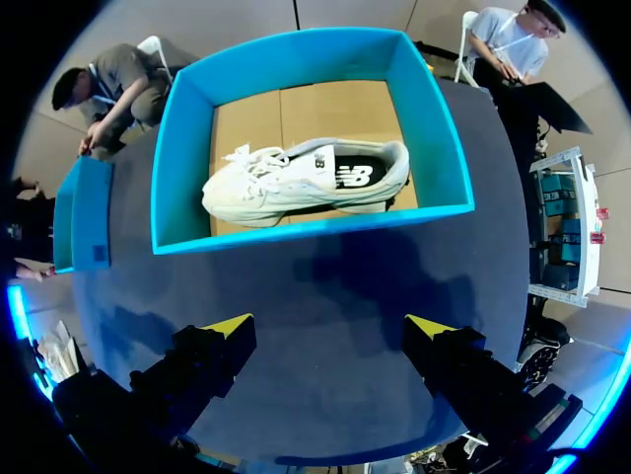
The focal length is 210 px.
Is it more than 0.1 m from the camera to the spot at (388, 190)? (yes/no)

yes

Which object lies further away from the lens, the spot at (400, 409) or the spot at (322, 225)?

the spot at (400, 409)

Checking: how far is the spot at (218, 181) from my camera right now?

0.256 m

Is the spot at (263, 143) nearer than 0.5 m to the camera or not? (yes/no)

yes

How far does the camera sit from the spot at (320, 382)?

0.325 m

